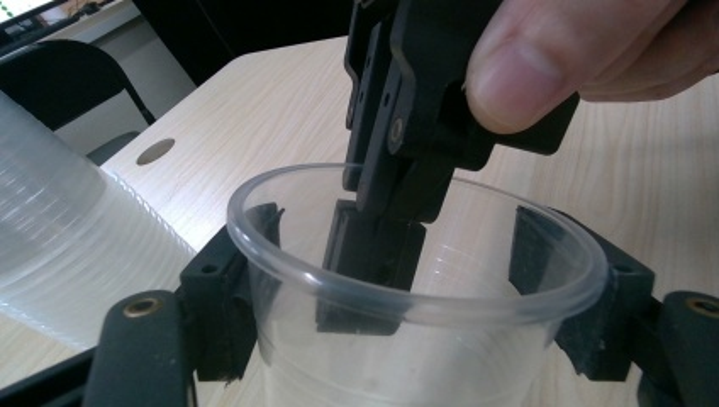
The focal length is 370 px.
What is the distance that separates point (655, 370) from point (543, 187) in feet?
0.51

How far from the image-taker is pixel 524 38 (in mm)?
62

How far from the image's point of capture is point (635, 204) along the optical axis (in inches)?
7.08

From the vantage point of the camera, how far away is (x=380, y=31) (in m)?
0.11

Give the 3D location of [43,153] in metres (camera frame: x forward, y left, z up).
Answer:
(0.145, 0.126, 0.020)

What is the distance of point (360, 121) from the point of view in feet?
0.40

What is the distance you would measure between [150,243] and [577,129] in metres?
0.25

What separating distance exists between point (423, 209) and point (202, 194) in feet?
0.91

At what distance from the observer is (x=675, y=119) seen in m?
0.21

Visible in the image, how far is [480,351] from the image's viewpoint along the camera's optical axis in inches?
2.41

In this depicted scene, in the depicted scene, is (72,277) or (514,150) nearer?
(72,277)

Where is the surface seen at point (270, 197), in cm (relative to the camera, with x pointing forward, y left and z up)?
(9.6, 2.3, 0.2)

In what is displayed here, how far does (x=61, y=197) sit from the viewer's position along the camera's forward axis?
0.15 meters

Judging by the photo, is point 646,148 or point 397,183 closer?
point 397,183

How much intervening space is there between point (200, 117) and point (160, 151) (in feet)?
0.22

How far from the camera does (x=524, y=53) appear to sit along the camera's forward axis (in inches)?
2.43

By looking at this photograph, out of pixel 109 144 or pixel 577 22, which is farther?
pixel 109 144

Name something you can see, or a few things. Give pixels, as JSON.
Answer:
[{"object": "clear plastic cup", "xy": [416, 312]}]
